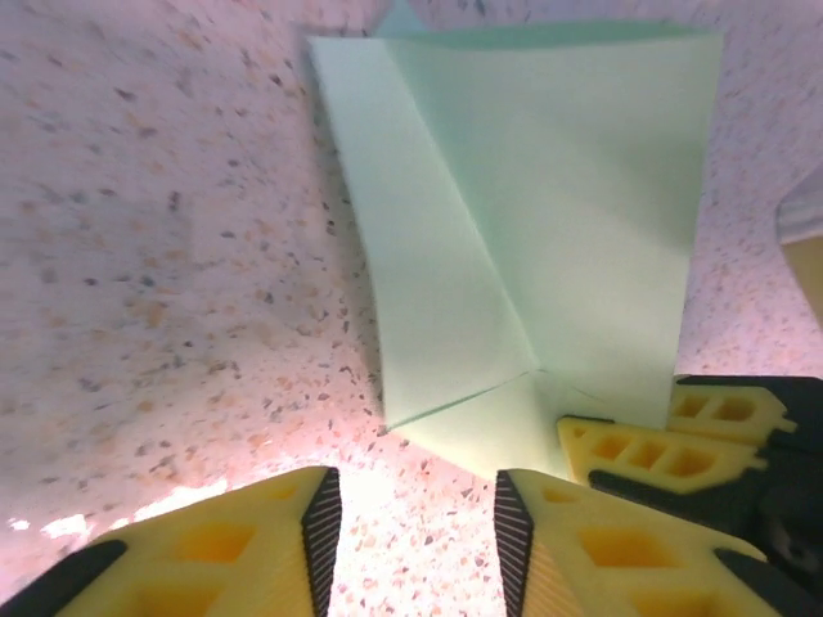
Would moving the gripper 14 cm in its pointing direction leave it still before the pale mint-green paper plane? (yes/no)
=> no
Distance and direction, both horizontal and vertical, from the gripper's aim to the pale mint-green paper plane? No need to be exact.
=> right 2 cm, up 5 cm
